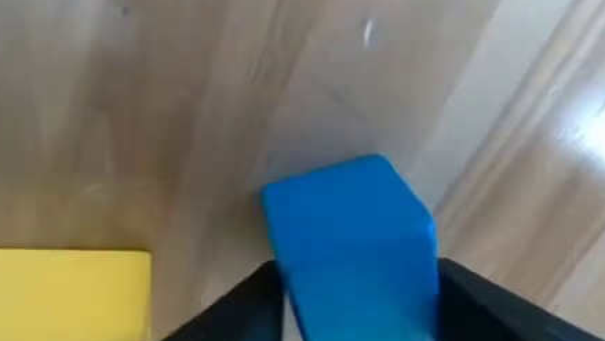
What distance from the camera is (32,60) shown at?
0.086 m

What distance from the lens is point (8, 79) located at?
0.284ft

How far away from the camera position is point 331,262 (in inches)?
3.26

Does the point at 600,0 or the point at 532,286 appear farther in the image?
the point at 532,286

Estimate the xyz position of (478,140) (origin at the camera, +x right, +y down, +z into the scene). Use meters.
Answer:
(0.047, -0.008, 0.117)

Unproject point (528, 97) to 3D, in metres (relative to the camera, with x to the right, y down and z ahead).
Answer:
(0.058, -0.019, 0.114)

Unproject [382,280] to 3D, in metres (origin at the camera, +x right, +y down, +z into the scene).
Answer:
(0.016, 0.022, 0.086)

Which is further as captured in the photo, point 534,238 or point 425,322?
point 534,238

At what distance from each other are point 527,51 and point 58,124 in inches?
4.19

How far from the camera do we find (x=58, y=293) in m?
0.094

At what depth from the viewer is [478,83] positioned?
4.30 inches

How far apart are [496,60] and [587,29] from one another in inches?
0.97

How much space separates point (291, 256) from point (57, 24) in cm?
6.0

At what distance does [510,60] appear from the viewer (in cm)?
10.8

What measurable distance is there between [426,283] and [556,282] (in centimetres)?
9.1

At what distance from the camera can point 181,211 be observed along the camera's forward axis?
108mm

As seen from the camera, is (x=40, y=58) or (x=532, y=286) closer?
(x=40, y=58)

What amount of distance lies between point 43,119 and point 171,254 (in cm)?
4.2

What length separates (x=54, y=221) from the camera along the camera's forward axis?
10.1 centimetres

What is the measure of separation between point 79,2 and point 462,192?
0.101 metres

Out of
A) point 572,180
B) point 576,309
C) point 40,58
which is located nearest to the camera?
point 40,58

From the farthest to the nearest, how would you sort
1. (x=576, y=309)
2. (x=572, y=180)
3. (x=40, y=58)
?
(x=576, y=309) > (x=572, y=180) > (x=40, y=58)

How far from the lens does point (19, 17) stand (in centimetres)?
8.3
